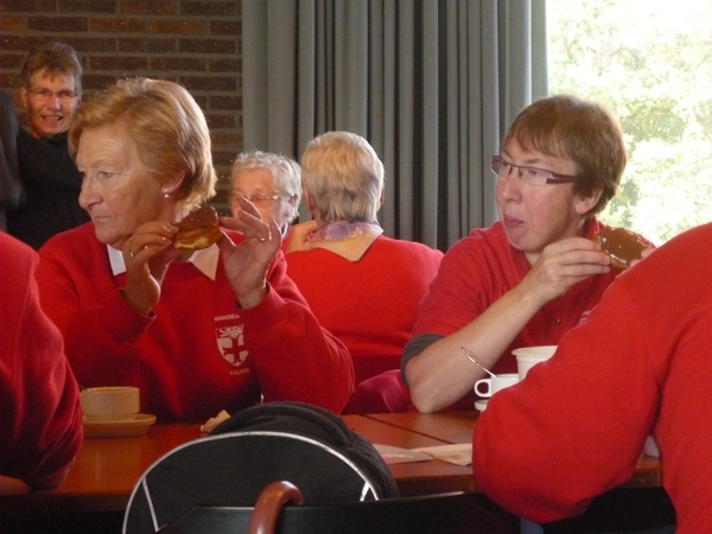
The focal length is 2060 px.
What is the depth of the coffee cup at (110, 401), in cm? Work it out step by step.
Edge pixels: (81, 403), (139, 402)
True size ≈ 8.1 cm
Apparent size = √((139 - 81)² + (403 - 402)²) = 58 px
Depth = focal length · true size / apparent size = 2060 · 8.1 / 58 = 287.7 cm
